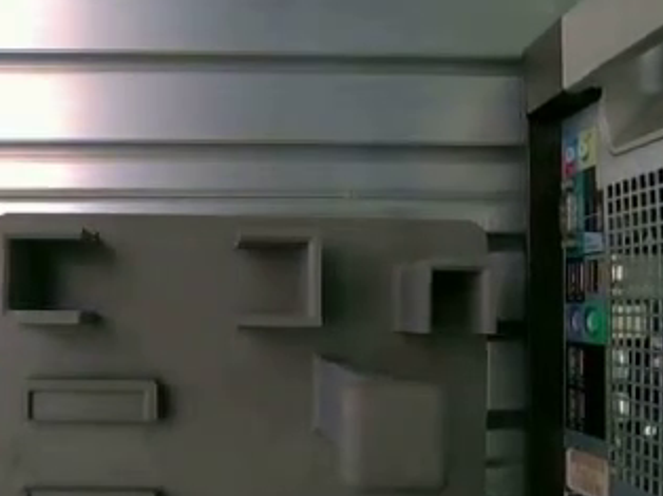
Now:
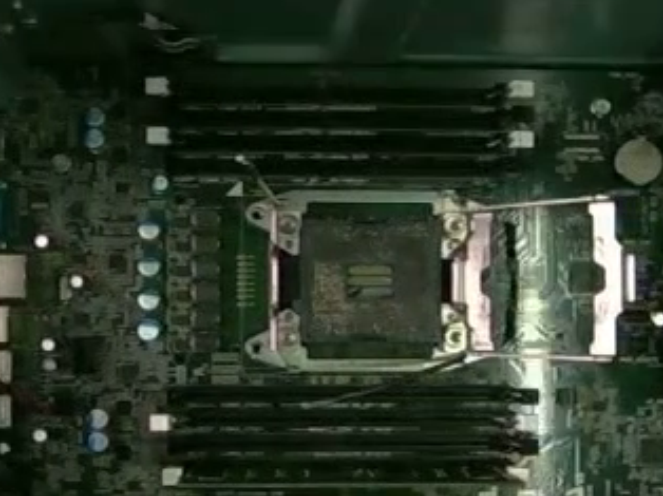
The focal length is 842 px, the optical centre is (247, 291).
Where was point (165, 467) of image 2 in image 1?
out of view
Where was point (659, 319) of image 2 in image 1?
out of view
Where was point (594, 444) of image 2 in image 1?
out of view
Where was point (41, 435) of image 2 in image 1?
[651, 430]
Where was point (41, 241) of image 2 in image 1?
hidden
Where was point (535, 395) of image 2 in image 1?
out of view
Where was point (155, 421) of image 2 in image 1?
out of view
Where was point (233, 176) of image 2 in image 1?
out of view
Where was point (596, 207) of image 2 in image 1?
out of view
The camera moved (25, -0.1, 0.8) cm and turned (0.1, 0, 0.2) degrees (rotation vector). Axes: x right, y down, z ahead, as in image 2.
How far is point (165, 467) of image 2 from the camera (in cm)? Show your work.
Match in image 1: out of view, so can't triangulate
Depth by eye: about 34.6 cm
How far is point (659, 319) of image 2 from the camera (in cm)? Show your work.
Match in image 1: out of view, so can't triangulate
Depth by eye: about 34.3 cm
